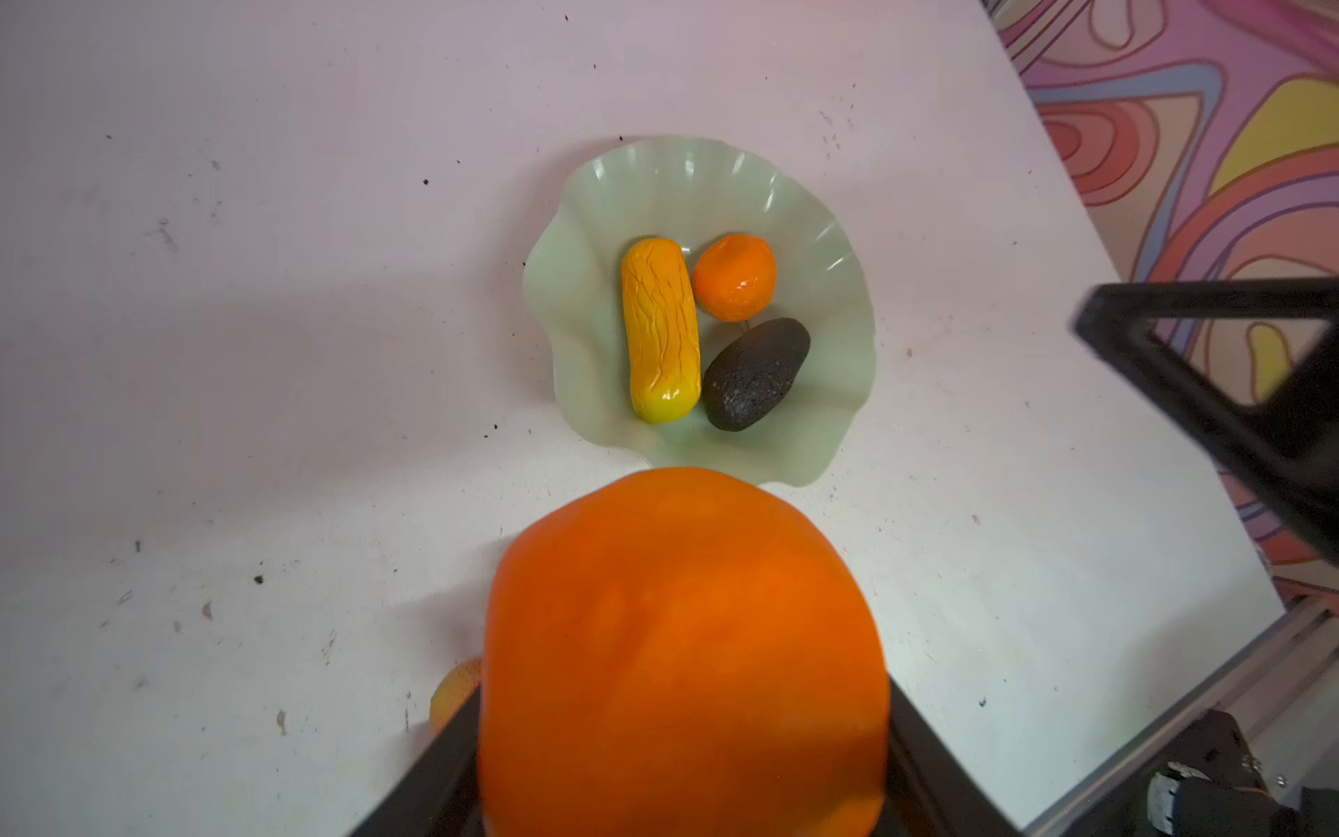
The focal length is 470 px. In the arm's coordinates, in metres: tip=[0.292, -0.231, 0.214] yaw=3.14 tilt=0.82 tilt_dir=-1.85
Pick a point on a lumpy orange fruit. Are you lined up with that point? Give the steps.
Lumpy orange fruit: at (685, 707)
Where the gripper would land if it went straight down: (669, 682)
Offset right in the image ≈ -0.008 m (measured in the arm's xy plane; from this camera angle, the point appears right of the landing spot)
Offset up in the image ≈ 0.004 m
Image right, in the arm's axes = (cos(yaw), sin(yaw)) = (cos(3.14), sin(3.14)) = (-1.000, 0.002)
Image up, in the arm's axes = (-sin(yaw), cos(yaw)) = (-0.002, -1.000)
Move = offset right × image right + offset up × image up = -0.008 × (-1.000, 0.002) + 0.004 × (-0.002, -1.000) = (0.008, -0.004) m
New position = tip + move = (0.292, -0.231) + (0.008, -0.004) = (0.300, -0.235) m
Distance to move = √(0.008² + (-0.004)²) = 0.009 m
Lined up (within 0.02 m)? 0.009 < 0.02, so yes
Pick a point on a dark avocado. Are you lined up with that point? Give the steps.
Dark avocado: at (750, 373)
Where the gripper would land if it went straight down: (669, 682)
Offset right in the image ≈ 0.098 m
Offset up in the image ≈ 0.133 m
Image right, in the arm's axes = (cos(yaw), sin(yaw)) = (cos(3.14), sin(3.14)) = (-1.000, 0.002)
Image up, in the arm's axes = (-sin(yaw), cos(yaw)) = (-0.002, -1.000)
Move = offset right × image right + offset up × image up = 0.098 × (-1.000, 0.002) + 0.133 × (-0.002, -1.000) = (-0.098, -0.133) m
New position = tip + move = (0.292, -0.231) + (-0.098, -0.133) = (0.194, -0.364) m
Distance to move = √((-0.098)² + (-0.133)²) = 0.165 m
Lined up (within 0.02 m)? 0.165 ≥ 0.02, so no
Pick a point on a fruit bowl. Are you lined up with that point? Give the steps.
Fruit bowl: at (690, 190)
Where the gripper would land if it went straight down: (669, 682)
Offset right in the image ≈ 0.062 m
Offset up in the image ≈ 0.262 m
Image right, in the arm's axes = (cos(yaw), sin(yaw)) = (cos(3.14), sin(3.14)) = (-1.000, 0.002)
Image up, in the arm's axes = (-sin(yaw), cos(yaw)) = (-0.002, -1.000)
Move = offset right × image right + offset up × image up = 0.062 × (-1.000, 0.002) + 0.262 × (-0.002, -1.000) = (-0.063, -0.262) m
New position = tip + move = (0.292, -0.231) + (-0.063, -0.262) = (0.229, -0.493) m
Distance to move = √((-0.063)² + (-0.262)²) = 0.269 m
Lined up (within 0.02 m)? 0.269 ≥ 0.02, so no
